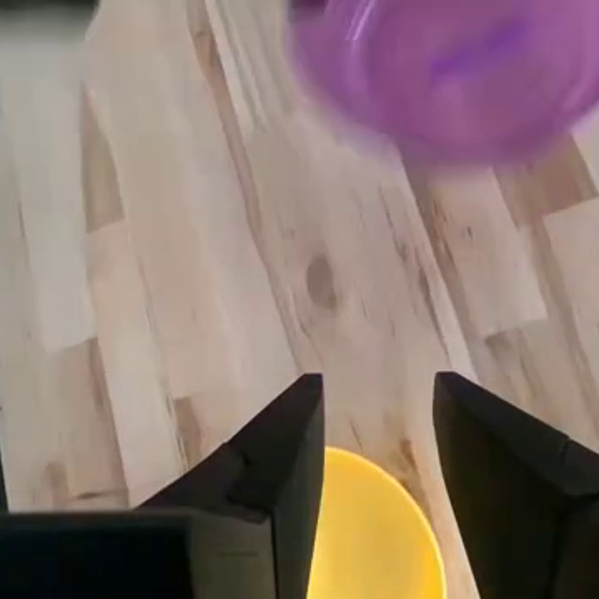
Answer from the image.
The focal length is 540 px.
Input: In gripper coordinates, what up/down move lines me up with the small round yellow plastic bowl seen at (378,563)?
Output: Down by 16.9 centimetres.
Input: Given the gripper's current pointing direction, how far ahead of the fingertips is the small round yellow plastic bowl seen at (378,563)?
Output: Roughly 11.8 centimetres.
